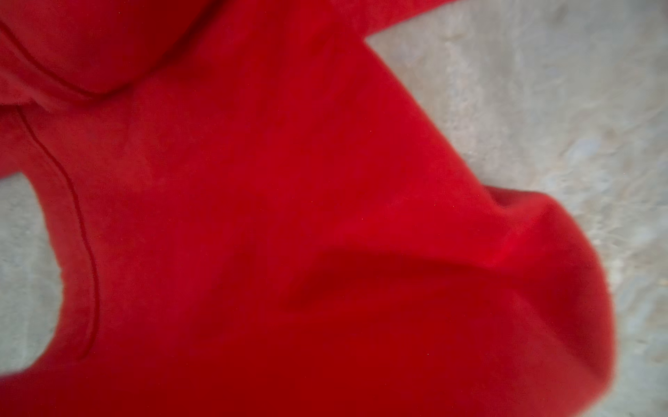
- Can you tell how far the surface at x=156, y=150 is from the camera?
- About 10.4 cm
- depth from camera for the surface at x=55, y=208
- About 10.6 cm
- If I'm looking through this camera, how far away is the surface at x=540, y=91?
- About 9.7 cm
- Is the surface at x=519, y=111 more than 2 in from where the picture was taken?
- Yes
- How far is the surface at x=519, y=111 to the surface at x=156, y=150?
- About 15.8 cm
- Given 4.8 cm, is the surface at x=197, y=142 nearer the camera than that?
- No
